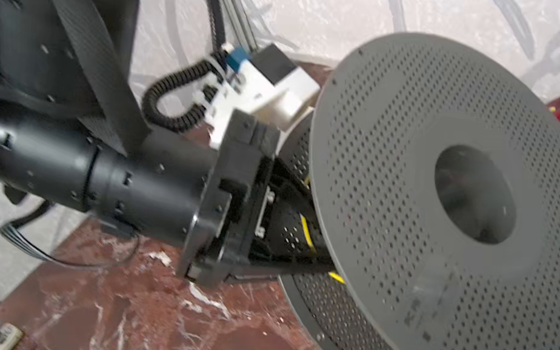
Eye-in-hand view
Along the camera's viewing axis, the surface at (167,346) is 53.1 cm out.
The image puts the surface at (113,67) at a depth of 17.7 cm.
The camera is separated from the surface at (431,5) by 64.9 cm.
